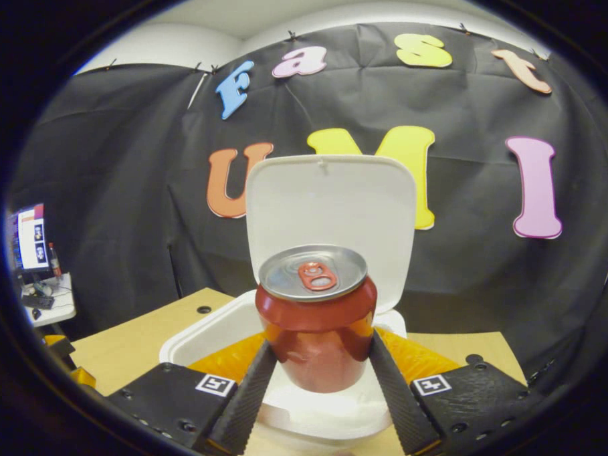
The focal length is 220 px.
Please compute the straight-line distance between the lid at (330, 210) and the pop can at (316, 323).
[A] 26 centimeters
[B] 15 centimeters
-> [B] 15 centimeters
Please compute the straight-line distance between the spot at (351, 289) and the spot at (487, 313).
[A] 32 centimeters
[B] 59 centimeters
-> [B] 59 centimeters
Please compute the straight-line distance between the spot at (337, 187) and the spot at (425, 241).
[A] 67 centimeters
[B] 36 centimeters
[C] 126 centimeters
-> [B] 36 centimeters
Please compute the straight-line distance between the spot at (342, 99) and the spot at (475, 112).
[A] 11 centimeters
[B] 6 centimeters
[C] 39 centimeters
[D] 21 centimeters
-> [C] 39 centimeters
